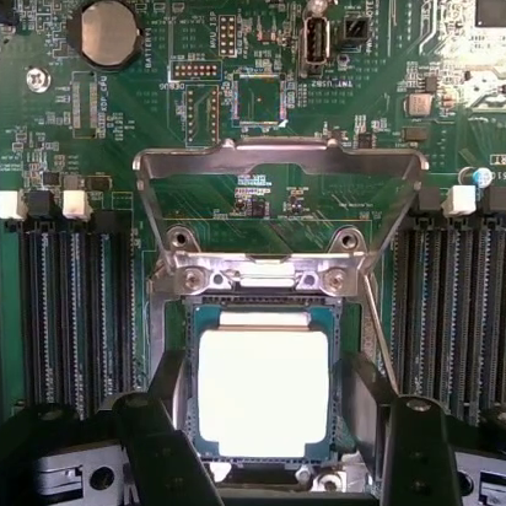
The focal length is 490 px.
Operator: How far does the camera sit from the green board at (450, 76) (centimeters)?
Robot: 15.3 cm
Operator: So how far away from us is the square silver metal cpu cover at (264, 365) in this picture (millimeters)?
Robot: 155 mm
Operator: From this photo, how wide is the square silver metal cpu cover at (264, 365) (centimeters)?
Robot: 4.2 cm
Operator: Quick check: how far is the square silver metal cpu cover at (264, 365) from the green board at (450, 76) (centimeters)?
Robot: 11.0 cm
